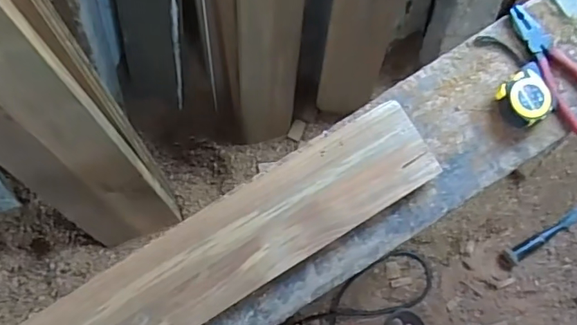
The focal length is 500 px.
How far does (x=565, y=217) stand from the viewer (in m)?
1.226

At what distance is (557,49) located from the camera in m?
0.712

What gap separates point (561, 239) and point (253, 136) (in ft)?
2.553

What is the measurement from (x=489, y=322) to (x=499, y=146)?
0.690 m

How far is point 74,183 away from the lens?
0.909 metres

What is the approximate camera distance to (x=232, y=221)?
62.9 cm

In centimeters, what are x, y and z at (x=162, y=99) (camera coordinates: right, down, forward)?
(-26.0, -12.6, 105.2)

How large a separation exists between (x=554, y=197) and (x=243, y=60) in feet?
2.695

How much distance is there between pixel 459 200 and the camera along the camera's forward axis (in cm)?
67.6

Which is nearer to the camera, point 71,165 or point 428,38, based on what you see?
point 71,165

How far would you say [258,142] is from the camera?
3.834ft

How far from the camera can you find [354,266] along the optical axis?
0.652 meters

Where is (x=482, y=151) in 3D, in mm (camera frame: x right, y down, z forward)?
(259, -12, 689)

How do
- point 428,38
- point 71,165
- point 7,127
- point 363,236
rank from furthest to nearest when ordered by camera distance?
point 428,38
point 71,165
point 7,127
point 363,236

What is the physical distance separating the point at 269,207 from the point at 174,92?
0.514m

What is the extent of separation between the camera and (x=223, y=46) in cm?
96.4

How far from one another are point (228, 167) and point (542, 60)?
64.8 centimetres

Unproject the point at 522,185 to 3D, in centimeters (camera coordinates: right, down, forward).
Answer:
(56.0, 5.8, 122.8)

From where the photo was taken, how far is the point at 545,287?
1220 millimetres

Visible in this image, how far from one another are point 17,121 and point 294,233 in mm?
455

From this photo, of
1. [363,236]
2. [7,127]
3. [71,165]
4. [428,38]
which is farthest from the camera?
[428,38]

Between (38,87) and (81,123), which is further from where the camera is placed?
(81,123)

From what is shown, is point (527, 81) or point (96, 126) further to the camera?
point (96, 126)
